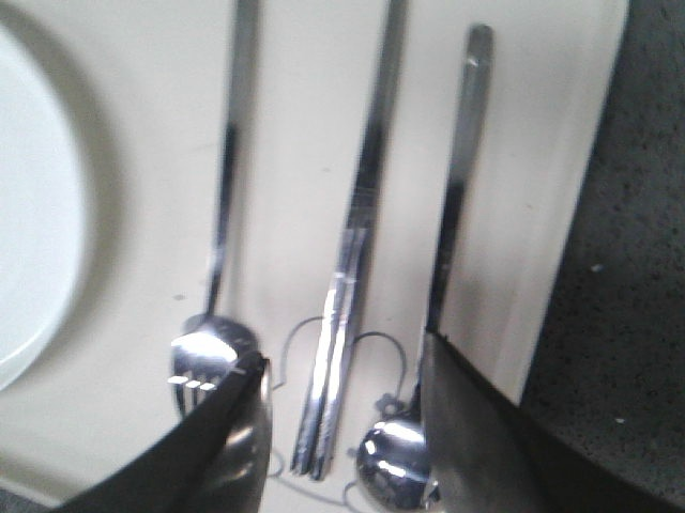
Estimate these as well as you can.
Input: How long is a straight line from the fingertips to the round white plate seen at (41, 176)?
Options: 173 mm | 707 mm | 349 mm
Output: 173 mm
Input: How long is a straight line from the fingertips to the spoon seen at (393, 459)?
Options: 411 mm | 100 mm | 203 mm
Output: 100 mm
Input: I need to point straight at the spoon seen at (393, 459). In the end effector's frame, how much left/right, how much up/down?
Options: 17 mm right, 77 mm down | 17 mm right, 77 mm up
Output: 17 mm right, 77 mm down
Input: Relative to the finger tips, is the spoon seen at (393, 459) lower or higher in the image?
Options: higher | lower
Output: lower
